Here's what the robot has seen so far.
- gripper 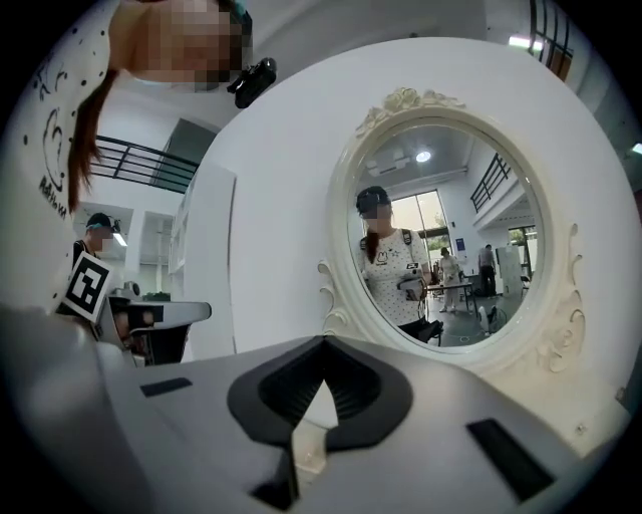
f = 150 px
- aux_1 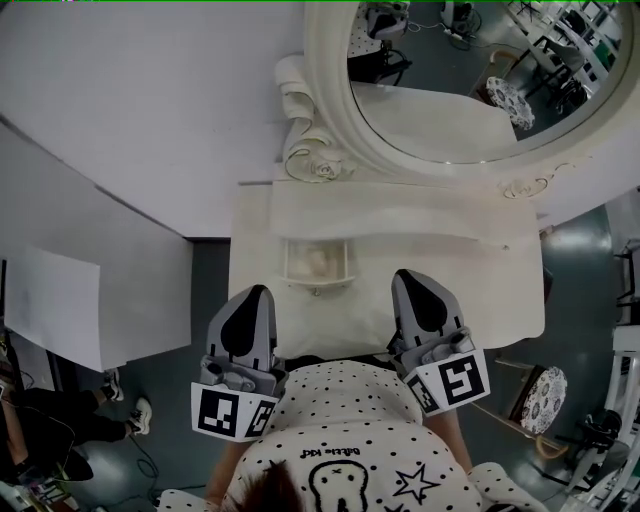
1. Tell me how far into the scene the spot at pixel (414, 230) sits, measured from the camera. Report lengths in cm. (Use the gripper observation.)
Around 31.8cm.
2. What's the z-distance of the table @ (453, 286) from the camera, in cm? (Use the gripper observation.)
Around 26.4cm.
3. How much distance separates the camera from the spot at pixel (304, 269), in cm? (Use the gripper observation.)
Around 47.7cm.
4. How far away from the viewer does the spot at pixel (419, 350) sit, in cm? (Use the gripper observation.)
Around 25.7cm.
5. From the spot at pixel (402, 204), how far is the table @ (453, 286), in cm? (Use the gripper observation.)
Around 22.1cm.
